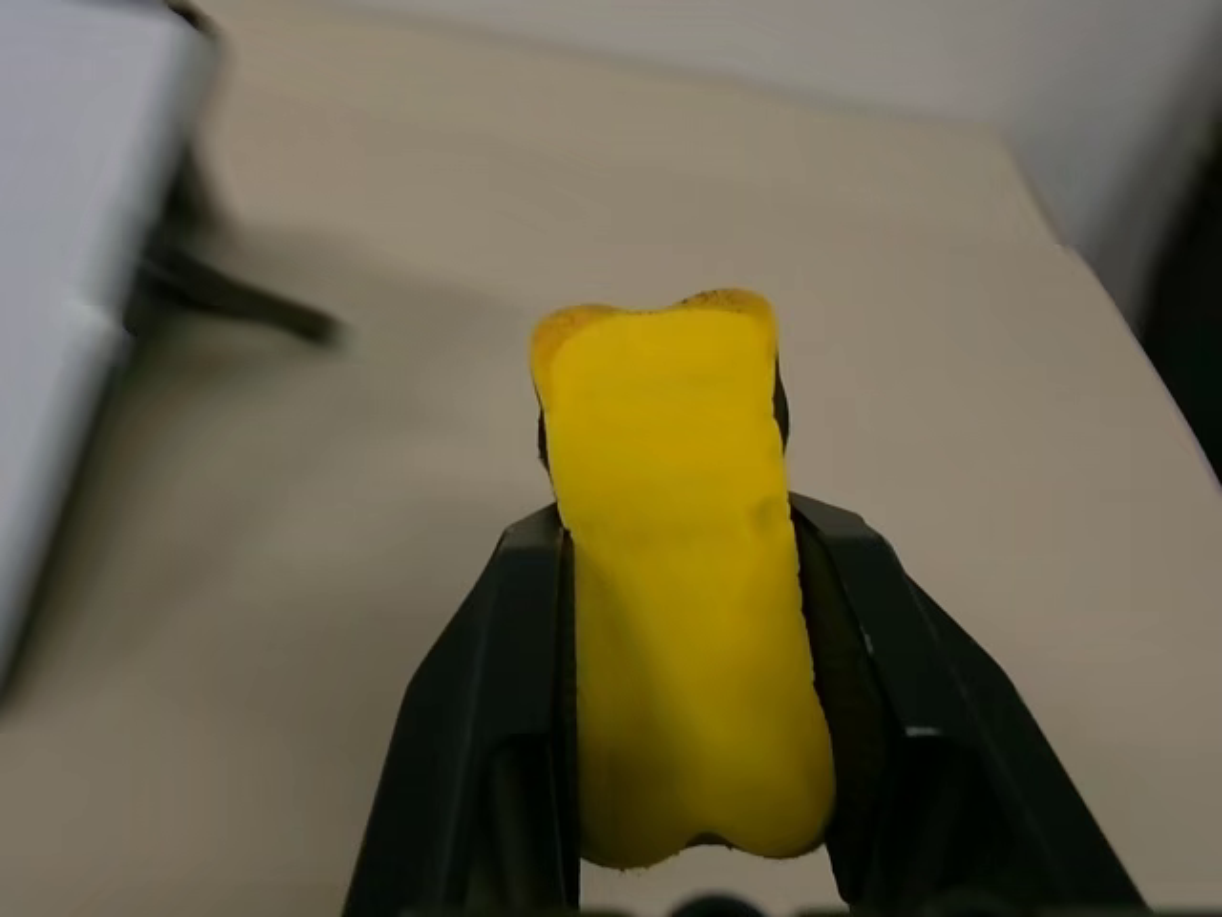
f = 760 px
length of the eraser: 58 mm
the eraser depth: 77 mm
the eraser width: 24 mm
